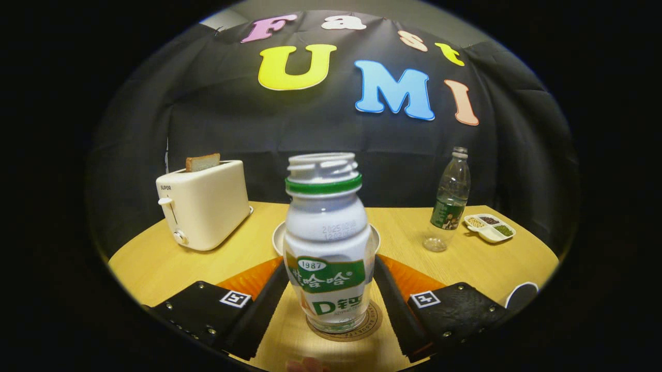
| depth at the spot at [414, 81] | 19.5 in |
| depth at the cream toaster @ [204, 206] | 8.5 in |
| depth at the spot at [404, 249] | 11.2 in |
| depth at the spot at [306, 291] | 3.6 in |
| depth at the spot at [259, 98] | 18.4 in |
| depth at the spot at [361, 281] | 3.8 in |
